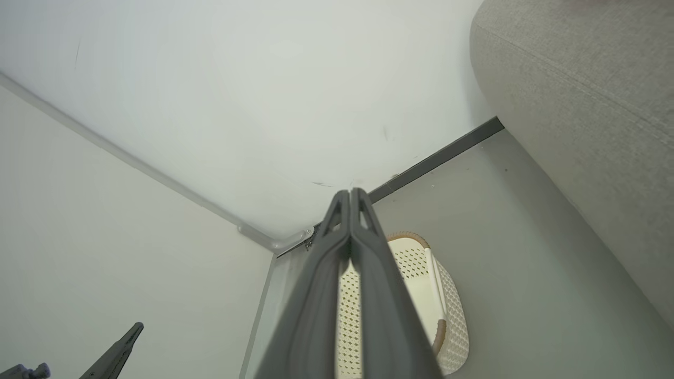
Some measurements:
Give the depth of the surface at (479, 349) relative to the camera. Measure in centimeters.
About 40.9 centimeters
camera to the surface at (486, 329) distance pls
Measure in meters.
About 0.419 meters
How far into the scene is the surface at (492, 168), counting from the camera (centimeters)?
About 59.1 centimeters
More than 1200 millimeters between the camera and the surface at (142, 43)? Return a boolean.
False
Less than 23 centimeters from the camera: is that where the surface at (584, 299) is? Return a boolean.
False
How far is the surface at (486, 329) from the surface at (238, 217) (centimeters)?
About 76.0 centimeters
